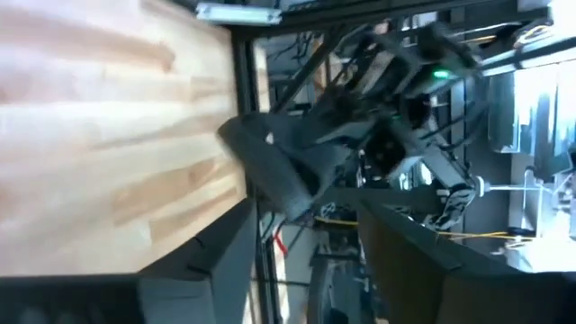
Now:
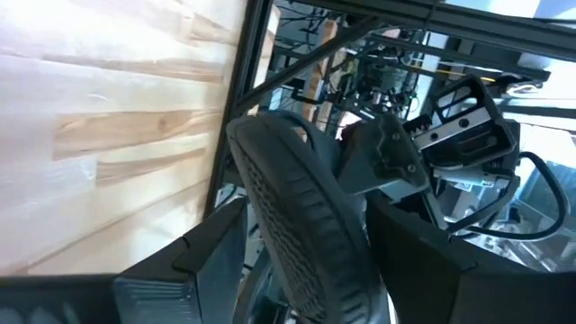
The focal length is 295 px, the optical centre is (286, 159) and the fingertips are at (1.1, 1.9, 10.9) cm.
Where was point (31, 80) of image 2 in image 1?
[84, 169]
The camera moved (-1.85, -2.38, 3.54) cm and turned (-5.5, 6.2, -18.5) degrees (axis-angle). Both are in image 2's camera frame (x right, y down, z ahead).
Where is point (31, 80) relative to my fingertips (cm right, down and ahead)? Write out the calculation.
Match in image 1: (84, 169)
Lens distortion: small
Without the rotation = (84, 169) rotated by (5.5, -6.2, 18.5) degrees = (44, 64)
Disparity in y = 64 - 80 = -16 px
Pixels from centre = 64 - 159 = -95 px
Depth = (focal length * move down - pixels from centre * move ahead) / disparity = (295 * (-2.38) - (-95) * 3.54) / (-16) = (-702.1 - (-336.3)) / (-16) = -365.8 / (-16) = 22.9 cm
Right of the camera: about -20.1 cm
Down from the camera: about -6.2 cm
Offset = (right, down, depth) - fingertips = (-20.1, -6.2, 22.9) - (1.1, 1.9, 10.9) = (-21.2, -8.1, 12.0) cm
Would closing now pinch that exact spot? no
